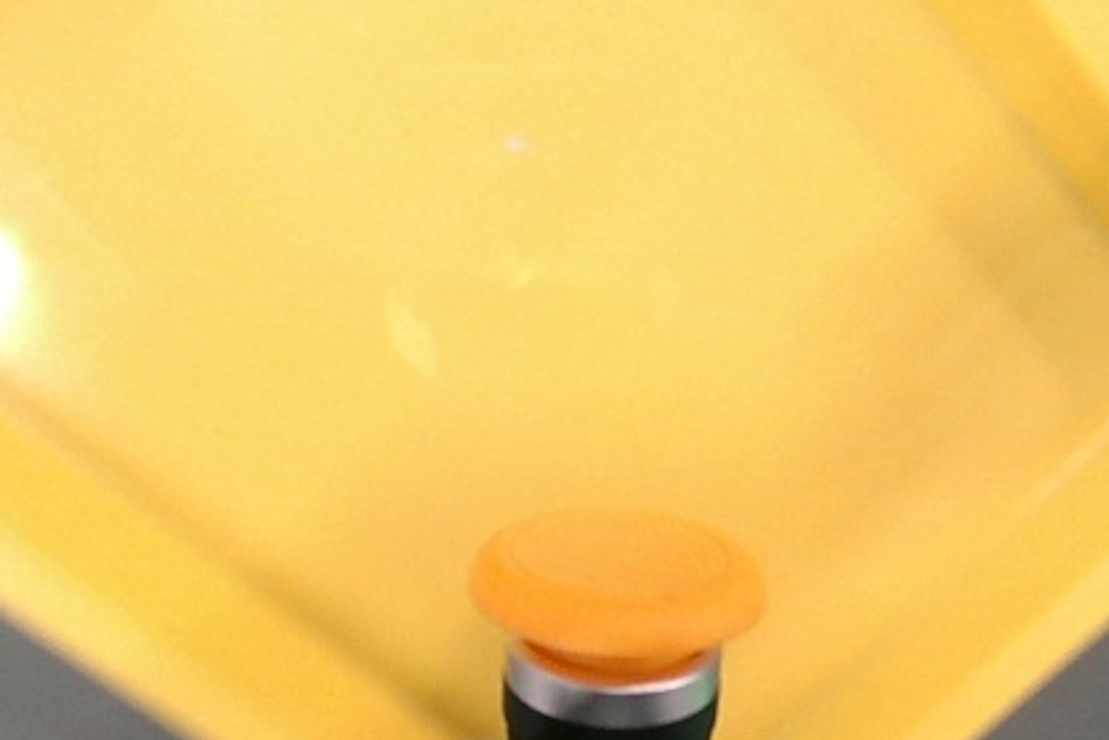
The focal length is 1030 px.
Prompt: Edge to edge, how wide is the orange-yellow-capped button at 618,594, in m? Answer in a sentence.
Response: The real width of the orange-yellow-capped button at 618,594 is roughly 0.038 metres.

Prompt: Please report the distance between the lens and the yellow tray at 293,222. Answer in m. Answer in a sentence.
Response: The distance from the camera to the yellow tray at 293,222 is 0.237 metres.

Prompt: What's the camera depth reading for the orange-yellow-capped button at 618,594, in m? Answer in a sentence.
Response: The orange-yellow-capped button at 618,594 appears at a camera distance of 0.128 metres.

